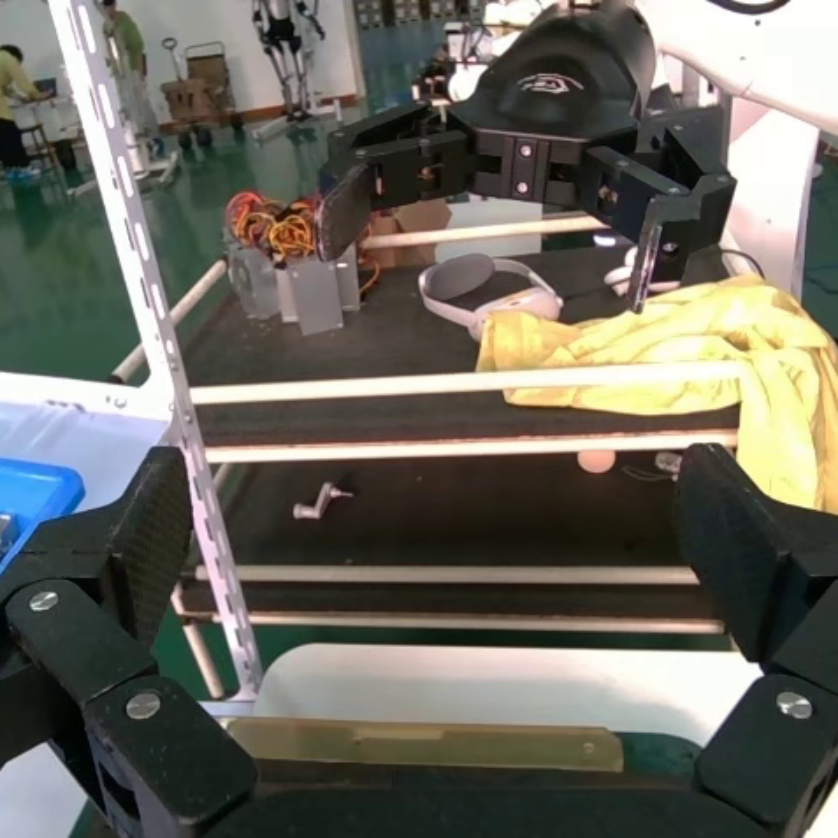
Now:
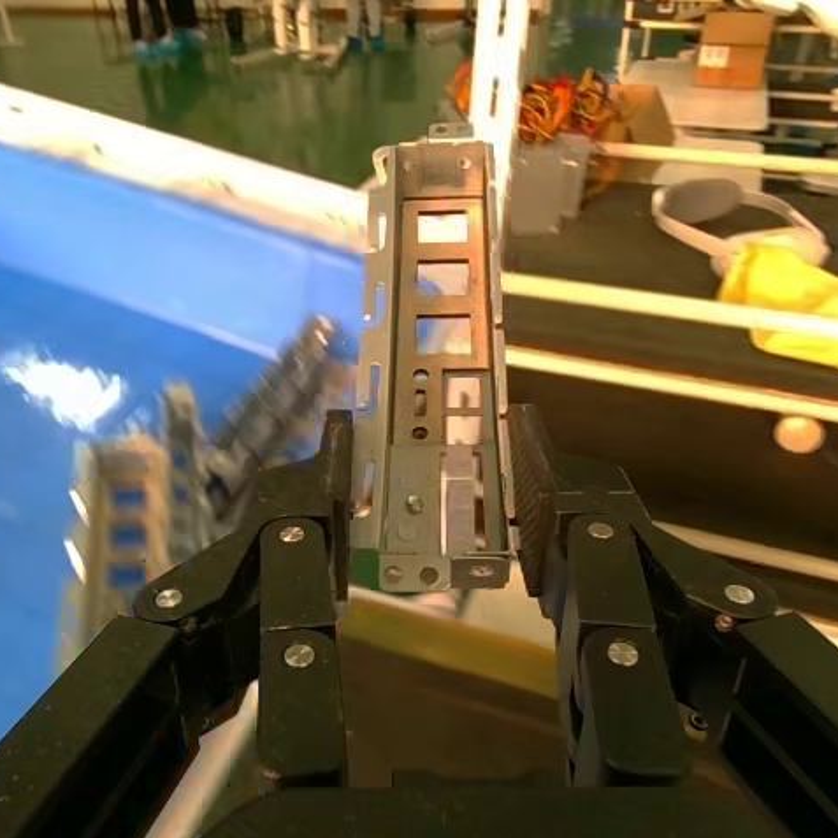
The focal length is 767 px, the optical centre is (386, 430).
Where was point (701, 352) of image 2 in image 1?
[461, 416]
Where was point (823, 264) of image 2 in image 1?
[557, 316]
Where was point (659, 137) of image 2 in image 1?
[432, 222]
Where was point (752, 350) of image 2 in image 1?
[505, 405]
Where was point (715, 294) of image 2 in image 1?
[476, 359]
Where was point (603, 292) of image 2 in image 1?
[367, 383]
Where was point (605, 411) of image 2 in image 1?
[429, 472]
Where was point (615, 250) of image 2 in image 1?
[392, 334]
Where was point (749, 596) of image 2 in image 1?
on the gripper
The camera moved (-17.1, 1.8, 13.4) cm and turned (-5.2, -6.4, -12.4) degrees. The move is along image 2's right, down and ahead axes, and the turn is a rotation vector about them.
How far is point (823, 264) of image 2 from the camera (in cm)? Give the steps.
Same point in image 1: (557, 316)
Lens distortion: small
Corrected for the turn = (557, 316) rotated by (5.2, 6.4, 12.4) degrees = (682, 290)
Parallax in x = 682 - 823 = -141 px
Pixels from centre = 682 - 386 = 296 px
Depth = (focal length × move right - pixels from centre × move ahead) / parallax = (767 × (-17.1) - 296 × 13.4) / (-141) = (-13115.7 - 3966.4) / (-141) = -17082.1 / (-141) = 121.1 cm
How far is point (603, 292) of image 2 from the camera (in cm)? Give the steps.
Same point in image 1: (367, 383)
Lens distortion: small
Corrected for the turn = (367, 383) rotated by (5.2, 6.4, 12.4) degrees = (471, 319)
Parallax in x = 471 - 603 = -132 px
Pixels from centre = 471 - 386 = 85 px
Depth = (focal length × move right - pixels from centre × move ahead) / parallax = (767 × (-17.1) - 85 × 13.4) / (-132) = (-13115.7 - 1139) / (-132) = -14254.7 / (-132) = 108.0 cm
